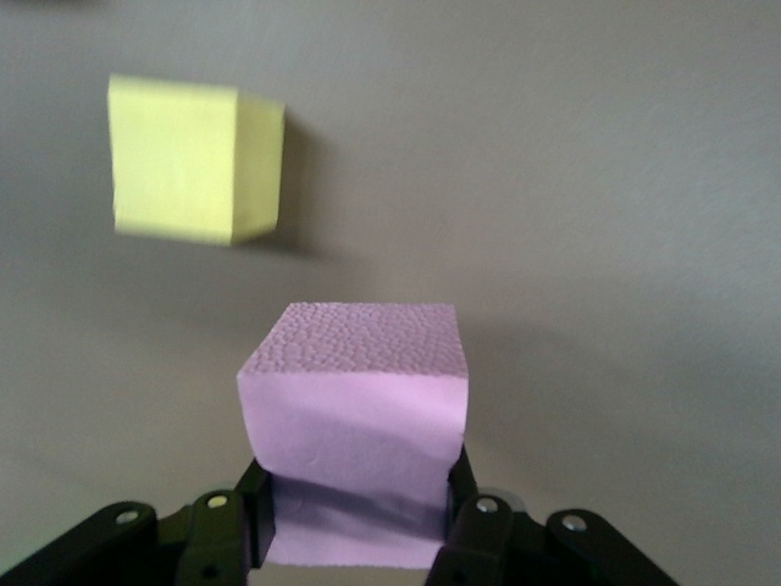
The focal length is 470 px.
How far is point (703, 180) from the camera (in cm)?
23.9
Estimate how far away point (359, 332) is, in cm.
14.7
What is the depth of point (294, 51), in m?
0.249
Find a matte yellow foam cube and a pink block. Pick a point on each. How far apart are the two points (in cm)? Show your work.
Matte yellow foam cube: at (197, 149), depth ≈ 20.9 cm
Pink block: at (354, 387), depth ≈ 12.2 cm
Difference across the image ≈ 11.8 cm
Depth difference = 20.9 − 12.2 = 8.7 cm
Total distance = √(difference across the image² + depth difference²) = √(11.8² + 8.7²) = 14.7 cm
